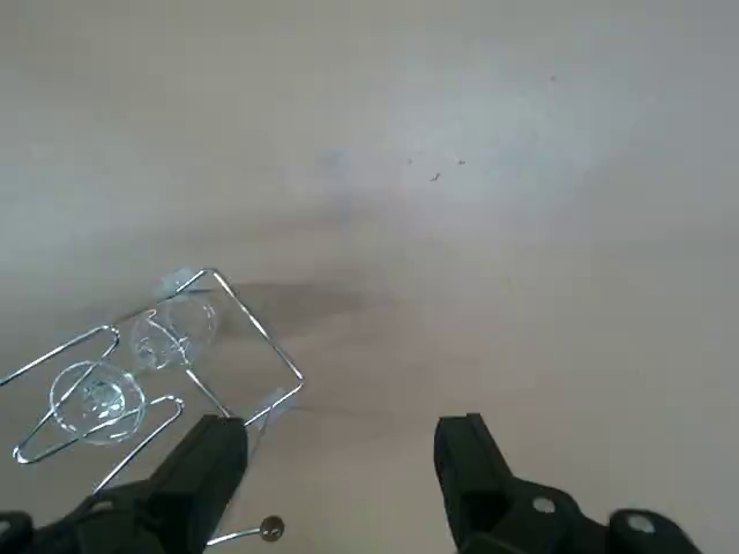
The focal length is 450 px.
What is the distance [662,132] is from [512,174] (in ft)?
0.605

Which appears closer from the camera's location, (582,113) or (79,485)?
(582,113)

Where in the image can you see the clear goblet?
(174, 335)

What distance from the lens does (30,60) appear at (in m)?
0.506

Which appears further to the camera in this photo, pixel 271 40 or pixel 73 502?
pixel 73 502

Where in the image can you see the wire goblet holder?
[260, 328]

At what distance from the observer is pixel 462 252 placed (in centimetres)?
55.9

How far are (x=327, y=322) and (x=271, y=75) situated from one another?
0.997 feet

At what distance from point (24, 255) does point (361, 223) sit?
42.6 cm

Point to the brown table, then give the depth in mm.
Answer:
(520, 174), 539 mm

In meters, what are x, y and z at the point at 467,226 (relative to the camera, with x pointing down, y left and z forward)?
(-0.068, -0.116, 0.552)

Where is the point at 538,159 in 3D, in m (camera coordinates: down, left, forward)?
(-0.147, -0.199, 0.535)

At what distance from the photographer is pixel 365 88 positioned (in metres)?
0.517

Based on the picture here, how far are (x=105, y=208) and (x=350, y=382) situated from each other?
0.377m

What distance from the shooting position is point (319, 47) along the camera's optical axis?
0.507 meters

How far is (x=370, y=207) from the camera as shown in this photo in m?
0.547

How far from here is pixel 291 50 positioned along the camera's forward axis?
0.508 m

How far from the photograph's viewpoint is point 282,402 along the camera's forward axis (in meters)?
0.600

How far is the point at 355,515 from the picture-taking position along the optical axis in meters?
0.641

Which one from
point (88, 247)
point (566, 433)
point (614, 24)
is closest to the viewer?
point (614, 24)
